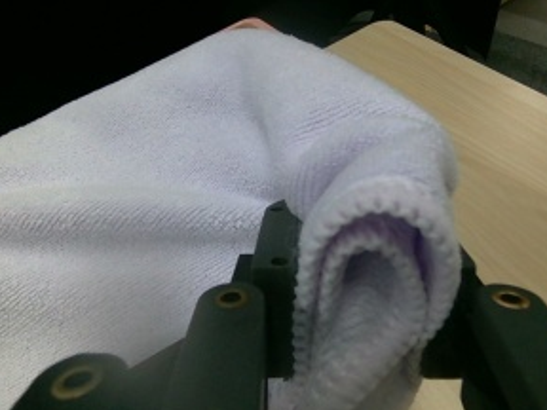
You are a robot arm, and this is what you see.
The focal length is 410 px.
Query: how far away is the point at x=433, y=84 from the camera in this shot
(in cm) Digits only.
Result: 43.2
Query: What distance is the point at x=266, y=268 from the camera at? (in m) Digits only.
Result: 0.079
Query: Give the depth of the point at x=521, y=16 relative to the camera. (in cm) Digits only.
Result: 156.7
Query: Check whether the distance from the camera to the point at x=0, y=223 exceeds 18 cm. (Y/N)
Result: N
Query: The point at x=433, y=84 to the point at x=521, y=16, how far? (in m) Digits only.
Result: 1.534
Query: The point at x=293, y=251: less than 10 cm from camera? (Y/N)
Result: Y
